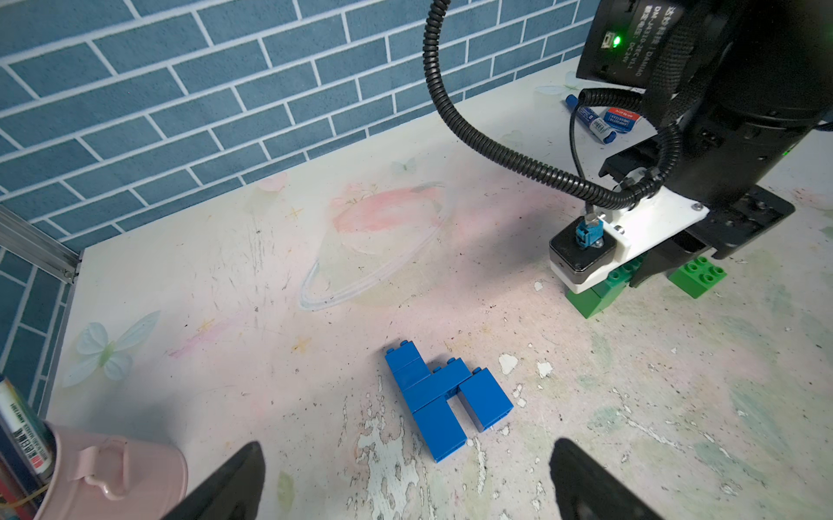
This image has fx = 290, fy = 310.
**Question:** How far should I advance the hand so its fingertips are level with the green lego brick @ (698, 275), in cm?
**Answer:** ~21.4cm

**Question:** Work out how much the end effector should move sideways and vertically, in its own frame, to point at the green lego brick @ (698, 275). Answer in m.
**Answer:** 0.308m to the right and 0.048m down

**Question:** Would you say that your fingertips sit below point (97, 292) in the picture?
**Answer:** yes

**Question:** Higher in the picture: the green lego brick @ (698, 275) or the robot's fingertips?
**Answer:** the green lego brick @ (698, 275)

